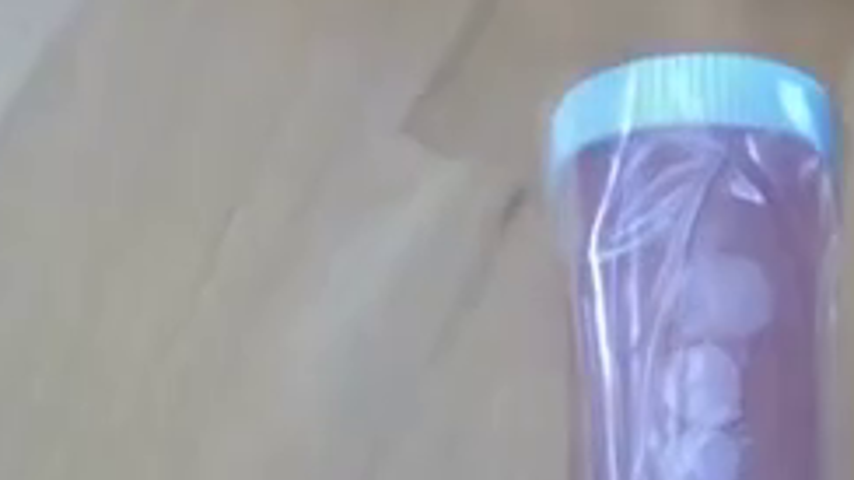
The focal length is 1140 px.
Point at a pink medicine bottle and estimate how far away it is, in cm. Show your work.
Position in the image: (694, 425)
Opposite edges: (574, 427), (819, 431)
Size in the image = sqrt((819 - 574)**2 + (431 - 427)**2) = 245 px
True size ~ 2.1 cm
Depth = focal length * true size / size in the image = 1140 * 2.1 / 245 = 9.8 cm
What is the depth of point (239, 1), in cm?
14.9
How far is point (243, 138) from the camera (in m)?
0.144
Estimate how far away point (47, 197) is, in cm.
14.3
